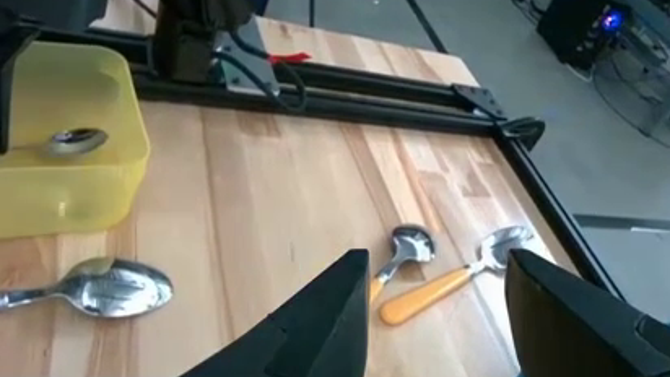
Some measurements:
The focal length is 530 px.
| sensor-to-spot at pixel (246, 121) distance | 20.2in |
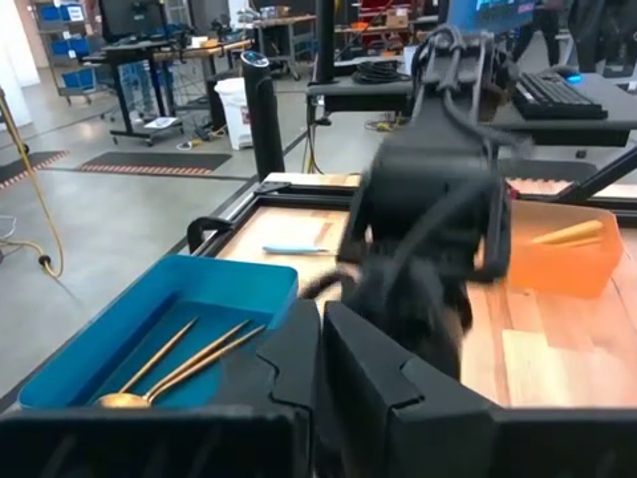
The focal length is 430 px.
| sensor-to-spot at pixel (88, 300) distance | 79.2in |
